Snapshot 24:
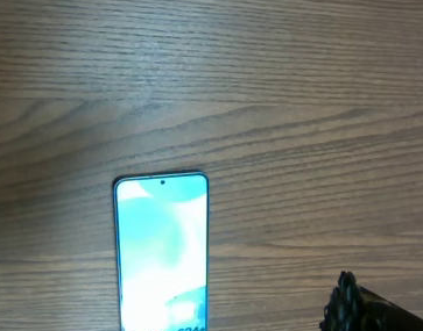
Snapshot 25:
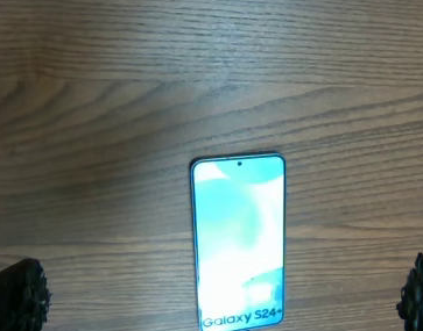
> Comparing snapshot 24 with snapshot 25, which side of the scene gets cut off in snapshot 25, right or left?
right
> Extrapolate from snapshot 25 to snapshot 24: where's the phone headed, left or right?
left
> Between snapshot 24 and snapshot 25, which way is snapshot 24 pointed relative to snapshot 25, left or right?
right
